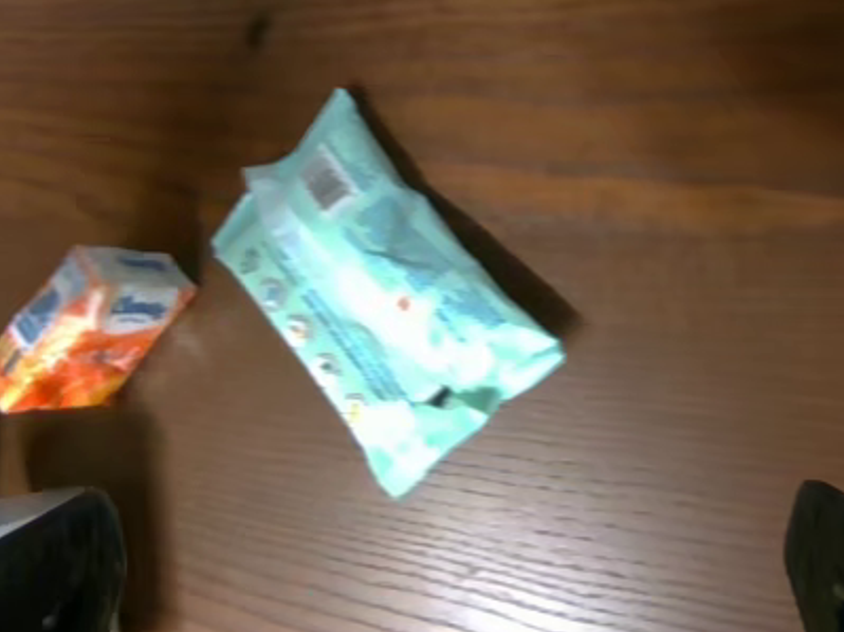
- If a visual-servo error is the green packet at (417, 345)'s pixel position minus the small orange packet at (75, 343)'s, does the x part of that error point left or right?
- Right
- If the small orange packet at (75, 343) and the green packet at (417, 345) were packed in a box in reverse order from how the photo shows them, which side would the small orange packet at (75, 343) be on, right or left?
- Right
